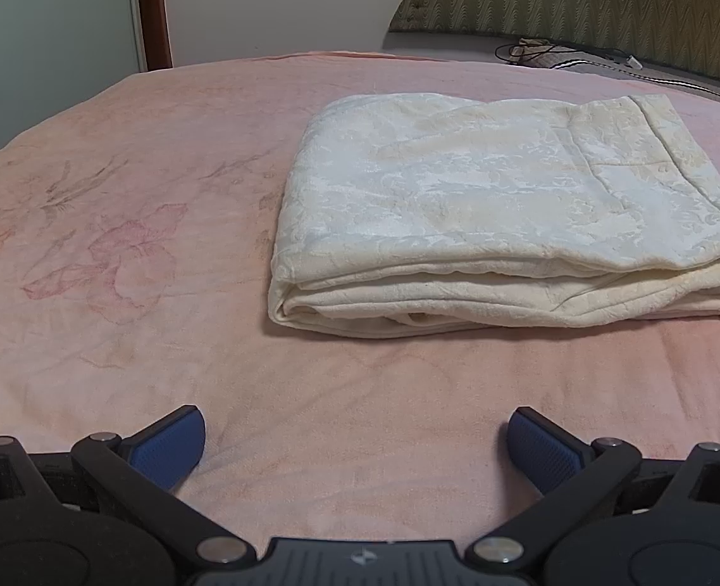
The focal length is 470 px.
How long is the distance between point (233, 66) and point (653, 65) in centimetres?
138.9

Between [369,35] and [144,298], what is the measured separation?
138.2cm

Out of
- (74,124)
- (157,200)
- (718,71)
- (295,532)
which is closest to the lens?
(295,532)

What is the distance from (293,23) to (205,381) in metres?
1.451

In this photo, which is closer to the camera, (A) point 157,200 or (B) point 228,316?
(B) point 228,316

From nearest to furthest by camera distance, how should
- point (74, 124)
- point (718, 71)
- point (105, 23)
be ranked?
point (74, 124) → point (105, 23) → point (718, 71)

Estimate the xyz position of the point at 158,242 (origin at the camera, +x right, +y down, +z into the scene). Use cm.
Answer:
(-10.7, -2.7, 23.7)

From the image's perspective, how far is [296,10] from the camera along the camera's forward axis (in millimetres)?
1287

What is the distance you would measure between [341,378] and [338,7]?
56.54 inches

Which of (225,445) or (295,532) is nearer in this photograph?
(295,532)

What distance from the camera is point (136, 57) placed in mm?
1270

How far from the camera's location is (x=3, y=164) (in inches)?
13.80

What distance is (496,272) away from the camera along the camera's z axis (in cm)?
18.1

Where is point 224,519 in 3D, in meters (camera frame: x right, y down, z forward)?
(-0.038, 0.063, 0.120)

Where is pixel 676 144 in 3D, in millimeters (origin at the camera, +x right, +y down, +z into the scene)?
(218, -104, 266)

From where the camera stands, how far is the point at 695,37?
1.160m

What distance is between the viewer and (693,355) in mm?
162

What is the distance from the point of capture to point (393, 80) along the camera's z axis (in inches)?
20.44

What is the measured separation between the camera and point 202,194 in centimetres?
28.0

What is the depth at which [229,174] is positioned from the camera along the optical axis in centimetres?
30.2

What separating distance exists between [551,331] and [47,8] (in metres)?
1.234

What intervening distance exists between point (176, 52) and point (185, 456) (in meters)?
1.606
